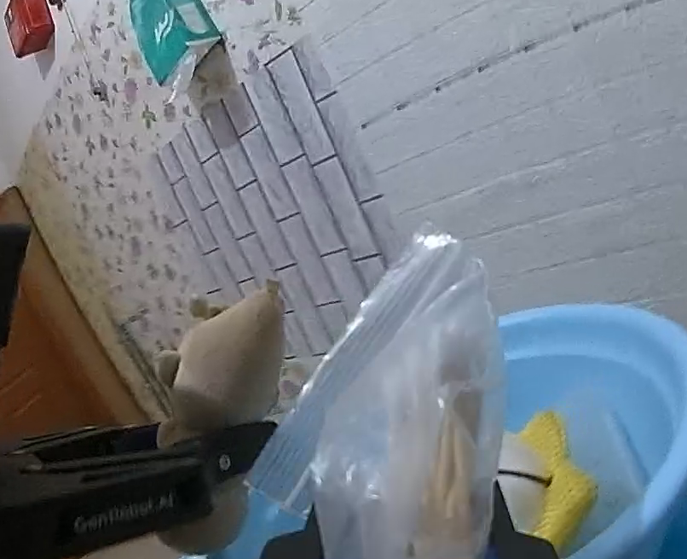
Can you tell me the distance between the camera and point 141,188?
51.57 inches

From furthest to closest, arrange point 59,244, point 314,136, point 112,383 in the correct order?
point 112,383 → point 59,244 → point 314,136

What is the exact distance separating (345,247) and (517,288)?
333 mm

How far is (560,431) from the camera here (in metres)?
0.206

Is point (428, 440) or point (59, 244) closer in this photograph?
point (428, 440)

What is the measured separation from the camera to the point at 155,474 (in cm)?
13.8

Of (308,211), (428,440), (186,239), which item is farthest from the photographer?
(186,239)

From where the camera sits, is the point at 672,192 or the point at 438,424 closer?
the point at 438,424

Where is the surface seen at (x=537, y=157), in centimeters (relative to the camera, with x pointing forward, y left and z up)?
(67.9, -26.3, 17.6)

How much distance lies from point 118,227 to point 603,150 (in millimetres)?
1333

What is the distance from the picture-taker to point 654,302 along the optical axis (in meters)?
0.649

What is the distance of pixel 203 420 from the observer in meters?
0.200

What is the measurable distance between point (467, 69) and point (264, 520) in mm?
643

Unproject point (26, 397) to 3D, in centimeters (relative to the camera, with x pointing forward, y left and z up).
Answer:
(184.5, 133.2, -42.7)

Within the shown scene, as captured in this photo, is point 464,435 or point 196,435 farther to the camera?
point 196,435

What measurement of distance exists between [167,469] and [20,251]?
7.9cm

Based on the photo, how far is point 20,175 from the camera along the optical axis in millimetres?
1834

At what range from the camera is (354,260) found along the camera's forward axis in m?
0.975

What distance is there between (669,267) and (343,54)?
59.1cm

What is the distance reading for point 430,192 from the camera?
0.813 meters

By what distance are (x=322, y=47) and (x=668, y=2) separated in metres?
0.532

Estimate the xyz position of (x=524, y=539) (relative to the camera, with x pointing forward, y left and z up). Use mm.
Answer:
(89, -35, -51)

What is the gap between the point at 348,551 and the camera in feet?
0.333
